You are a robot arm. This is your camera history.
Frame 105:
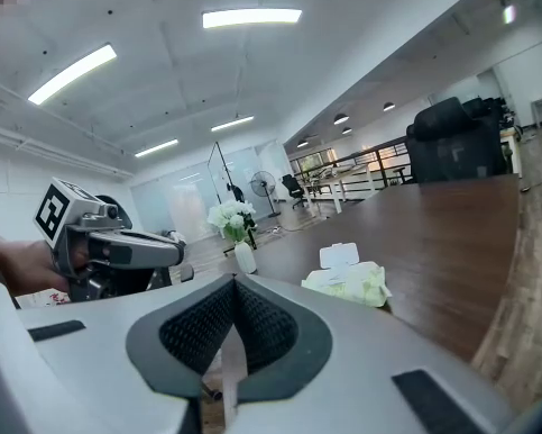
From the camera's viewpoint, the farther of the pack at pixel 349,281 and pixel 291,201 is pixel 291,201.
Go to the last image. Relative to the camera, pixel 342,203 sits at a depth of 12.9 ft.
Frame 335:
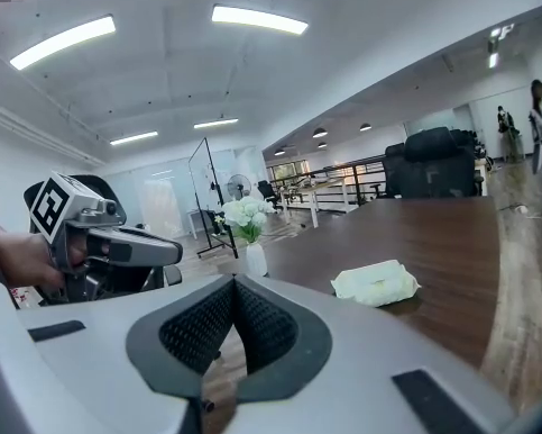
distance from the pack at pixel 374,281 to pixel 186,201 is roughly 15.9 ft
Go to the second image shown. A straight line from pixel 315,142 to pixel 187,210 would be 15.3 ft long.
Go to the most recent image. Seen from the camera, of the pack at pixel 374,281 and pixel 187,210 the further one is pixel 187,210.
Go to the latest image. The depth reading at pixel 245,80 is 11.4 ft.
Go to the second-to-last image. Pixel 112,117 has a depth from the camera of 8.1 ft.
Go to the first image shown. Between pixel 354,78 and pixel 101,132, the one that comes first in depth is pixel 354,78.
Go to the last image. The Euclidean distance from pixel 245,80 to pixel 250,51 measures 3.4 ft.
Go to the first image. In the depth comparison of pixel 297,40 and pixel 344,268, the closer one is pixel 344,268.
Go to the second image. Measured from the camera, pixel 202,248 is 11.2 ft away.
